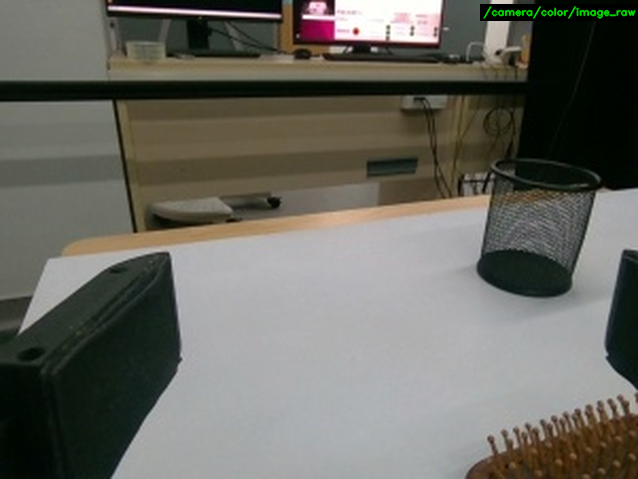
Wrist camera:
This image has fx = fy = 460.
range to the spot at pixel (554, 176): 1.3 feet.
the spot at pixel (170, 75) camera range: 4.3 feet.
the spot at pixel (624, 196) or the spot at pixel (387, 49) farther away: The spot at pixel (387, 49).
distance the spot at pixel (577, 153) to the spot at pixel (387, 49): 2.8 feet.
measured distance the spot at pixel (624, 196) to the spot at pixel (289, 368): 1.9 feet.
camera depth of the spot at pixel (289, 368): 1.0 feet.
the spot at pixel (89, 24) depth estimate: 4.0 feet.
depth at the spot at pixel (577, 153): 4.9 feet.
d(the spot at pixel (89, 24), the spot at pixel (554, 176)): 4.1 feet.
